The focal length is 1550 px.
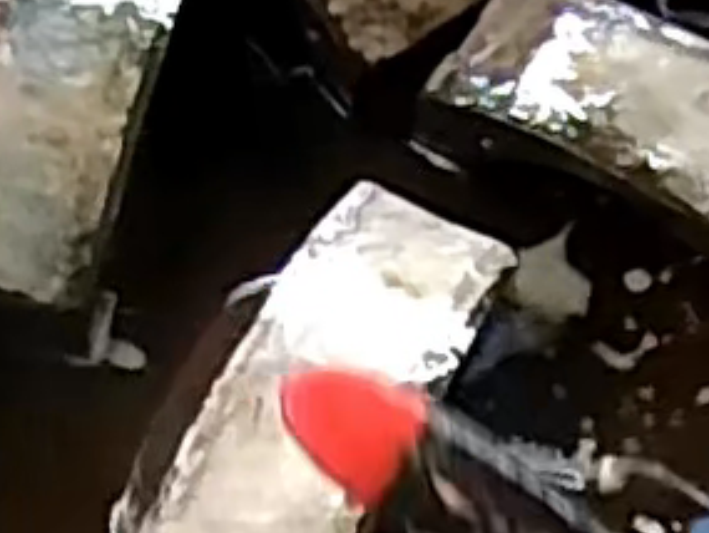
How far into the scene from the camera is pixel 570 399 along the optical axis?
0.515 metres

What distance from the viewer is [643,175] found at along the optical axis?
496 millimetres

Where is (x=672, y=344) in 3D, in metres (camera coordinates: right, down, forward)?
(0.109, 0.027, 0.527)

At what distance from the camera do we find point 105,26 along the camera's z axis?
505 mm

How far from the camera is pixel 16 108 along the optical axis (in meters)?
0.494

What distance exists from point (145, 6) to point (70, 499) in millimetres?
164

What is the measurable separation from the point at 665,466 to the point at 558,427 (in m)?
0.037

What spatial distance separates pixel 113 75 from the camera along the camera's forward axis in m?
0.500

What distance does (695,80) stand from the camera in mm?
505

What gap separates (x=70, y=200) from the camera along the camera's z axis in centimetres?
48.9

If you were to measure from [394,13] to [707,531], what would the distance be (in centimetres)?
20.5

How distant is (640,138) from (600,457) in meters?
0.105

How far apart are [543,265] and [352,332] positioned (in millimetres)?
100

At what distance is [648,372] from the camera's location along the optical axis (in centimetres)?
52.1

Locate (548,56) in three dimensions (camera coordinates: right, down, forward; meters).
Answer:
(0.065, -0.071, 0.519)

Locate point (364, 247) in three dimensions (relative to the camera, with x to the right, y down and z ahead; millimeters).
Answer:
(3, -6, 489)

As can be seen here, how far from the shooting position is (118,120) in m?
0.497
